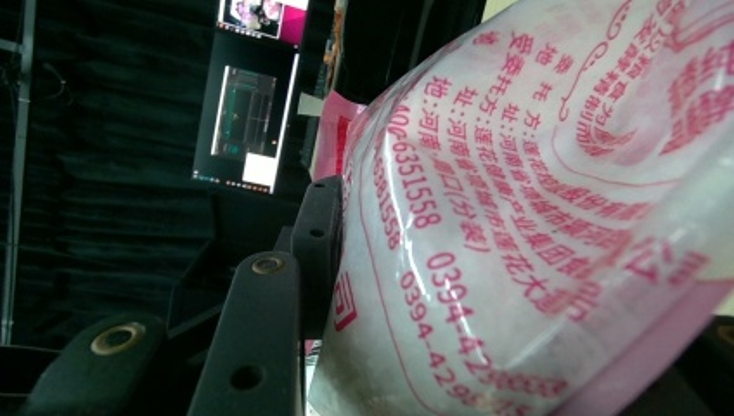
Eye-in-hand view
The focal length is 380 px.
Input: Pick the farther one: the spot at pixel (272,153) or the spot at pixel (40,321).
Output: spot at pixel (40,321)
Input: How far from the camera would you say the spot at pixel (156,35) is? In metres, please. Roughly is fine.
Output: 1.8
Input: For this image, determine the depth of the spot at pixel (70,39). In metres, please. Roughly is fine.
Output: 1.8
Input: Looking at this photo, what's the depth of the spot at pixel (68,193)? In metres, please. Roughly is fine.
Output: 1.9
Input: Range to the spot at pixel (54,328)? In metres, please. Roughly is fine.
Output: 2.0
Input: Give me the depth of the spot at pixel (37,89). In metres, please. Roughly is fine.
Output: 1.8
